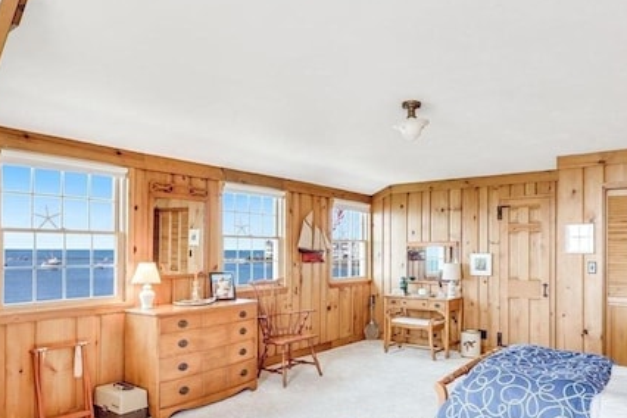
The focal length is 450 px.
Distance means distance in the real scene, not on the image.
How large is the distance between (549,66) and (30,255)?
13.0 ft

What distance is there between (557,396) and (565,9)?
5.90 feet

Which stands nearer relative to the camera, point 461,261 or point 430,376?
point 430,376

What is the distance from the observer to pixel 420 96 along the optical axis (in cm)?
313

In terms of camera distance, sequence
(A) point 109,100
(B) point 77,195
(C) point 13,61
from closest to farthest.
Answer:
(C) point 13,61 < (A) point 109,100 < (B) point 77,195

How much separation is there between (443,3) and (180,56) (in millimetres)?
1440

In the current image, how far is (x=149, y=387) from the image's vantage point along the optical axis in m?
3.80

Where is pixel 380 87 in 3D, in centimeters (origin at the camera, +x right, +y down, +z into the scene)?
(44, -78, 299)

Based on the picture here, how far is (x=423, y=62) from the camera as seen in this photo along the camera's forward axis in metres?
2.57

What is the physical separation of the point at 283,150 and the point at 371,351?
9.96 ft

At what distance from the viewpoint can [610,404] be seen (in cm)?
192

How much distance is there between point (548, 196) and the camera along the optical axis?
17.9 feet

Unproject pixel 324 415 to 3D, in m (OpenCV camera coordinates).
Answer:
(0.10, 1.75, 3.71)

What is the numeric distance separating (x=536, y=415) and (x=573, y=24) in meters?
1.86

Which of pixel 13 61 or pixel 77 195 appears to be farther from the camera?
pixel 77 195

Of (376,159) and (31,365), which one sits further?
(376,159)

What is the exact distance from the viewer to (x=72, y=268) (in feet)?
12.7

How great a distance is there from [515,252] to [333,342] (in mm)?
2785

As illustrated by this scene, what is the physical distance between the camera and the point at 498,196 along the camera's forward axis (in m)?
5.90

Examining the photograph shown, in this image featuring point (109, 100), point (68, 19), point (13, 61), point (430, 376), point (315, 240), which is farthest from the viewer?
point (315, 240)

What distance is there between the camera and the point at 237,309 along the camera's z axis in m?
4.46

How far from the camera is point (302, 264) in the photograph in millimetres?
6006

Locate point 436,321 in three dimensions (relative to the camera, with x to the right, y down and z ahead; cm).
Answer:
(164, 149, 578)
